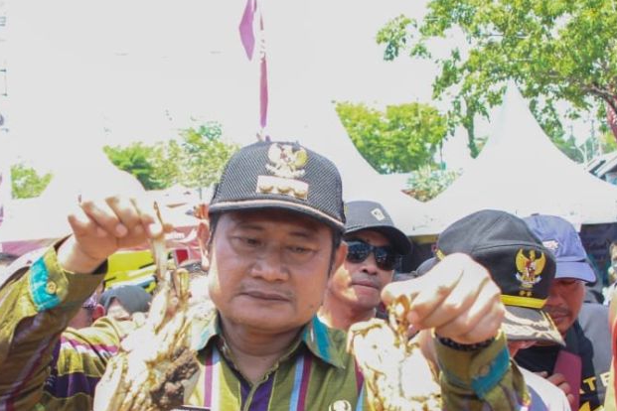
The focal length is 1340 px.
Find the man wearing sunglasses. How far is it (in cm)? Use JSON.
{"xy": [364, 265], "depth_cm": 284.5}
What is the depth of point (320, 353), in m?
1.719
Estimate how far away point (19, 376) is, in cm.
162.8
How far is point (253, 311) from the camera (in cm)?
165.9
